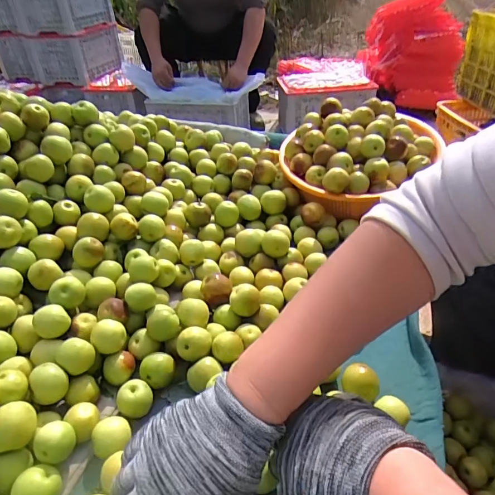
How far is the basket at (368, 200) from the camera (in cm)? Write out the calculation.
Endpoints: (281, 170), (445, 144)
Physical span ≈ 28.2 cm
Span in pixels = sqrt((445 - 281)^2 + (170 - 144)^2) = 166 px
Focal length ≈ 400 px
Distance from the camera = focal length * physical span / span in pixels = 400 * 28.2 / 166 = 68.0 cm
